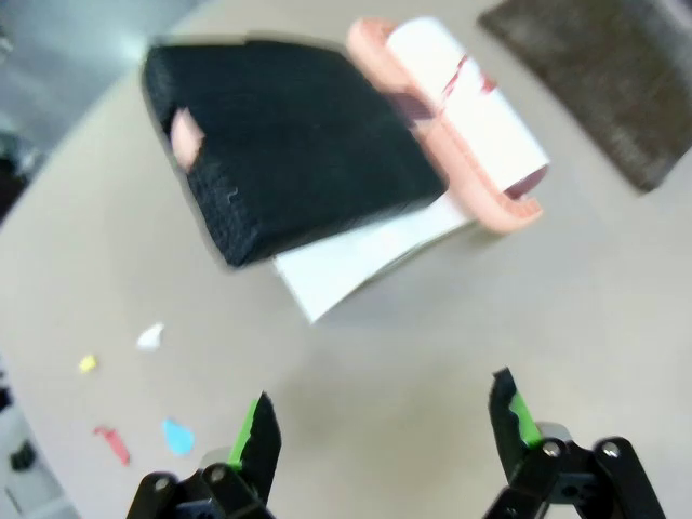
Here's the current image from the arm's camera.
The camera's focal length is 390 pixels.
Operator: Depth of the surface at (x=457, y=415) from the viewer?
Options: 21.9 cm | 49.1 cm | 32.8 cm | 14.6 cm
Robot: 21.9 cm
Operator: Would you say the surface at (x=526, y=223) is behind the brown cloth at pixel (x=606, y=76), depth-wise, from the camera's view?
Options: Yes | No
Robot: No
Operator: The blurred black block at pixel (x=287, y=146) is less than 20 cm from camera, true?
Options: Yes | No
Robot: Yes
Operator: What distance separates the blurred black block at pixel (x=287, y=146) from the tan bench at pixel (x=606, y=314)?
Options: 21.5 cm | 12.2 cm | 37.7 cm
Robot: 21.5 cm
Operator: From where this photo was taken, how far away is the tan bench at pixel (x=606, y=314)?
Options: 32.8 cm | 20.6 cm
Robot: 20.6 cm
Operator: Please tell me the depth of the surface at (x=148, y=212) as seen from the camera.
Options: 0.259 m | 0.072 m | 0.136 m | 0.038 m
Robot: 0.259 m
